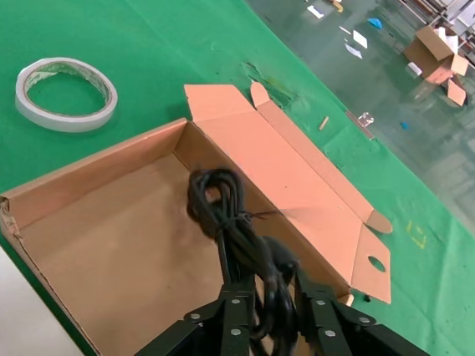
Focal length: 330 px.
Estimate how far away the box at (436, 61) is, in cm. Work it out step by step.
True size: about 60.5 cm
Edge pixels: (413, 40), (452, 76)
Size in the image = sqrt((452 - 413)^2 + (76 - 40)^2) = 53 px
Depth = focal length * true size / size in the image = 330 * 60.5 / 53 = 376.7 cm
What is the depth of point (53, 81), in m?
0.348
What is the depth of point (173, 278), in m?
0.287
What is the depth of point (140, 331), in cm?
25.0
